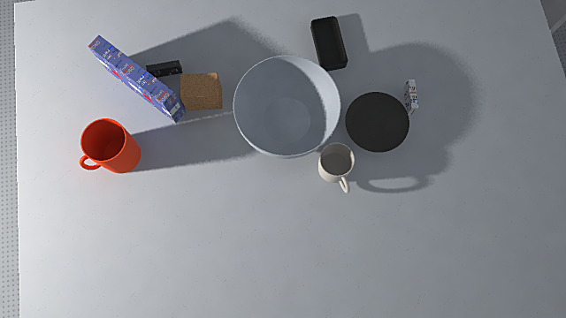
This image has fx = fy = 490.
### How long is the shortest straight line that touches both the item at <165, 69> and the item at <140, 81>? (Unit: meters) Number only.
0.014

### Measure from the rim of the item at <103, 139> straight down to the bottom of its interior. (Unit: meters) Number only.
0.121

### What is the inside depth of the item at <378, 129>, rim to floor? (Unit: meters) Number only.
0.008

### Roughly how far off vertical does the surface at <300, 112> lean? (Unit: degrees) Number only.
90

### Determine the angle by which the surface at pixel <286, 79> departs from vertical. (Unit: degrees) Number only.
41

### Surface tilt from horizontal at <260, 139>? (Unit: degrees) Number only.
43

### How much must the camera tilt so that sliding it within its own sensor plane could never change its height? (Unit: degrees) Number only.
15

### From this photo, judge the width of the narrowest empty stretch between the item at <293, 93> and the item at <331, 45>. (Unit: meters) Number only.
0.060

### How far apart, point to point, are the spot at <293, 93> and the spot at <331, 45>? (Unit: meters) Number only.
0.165

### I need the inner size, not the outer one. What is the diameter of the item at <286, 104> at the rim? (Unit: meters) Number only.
0.233

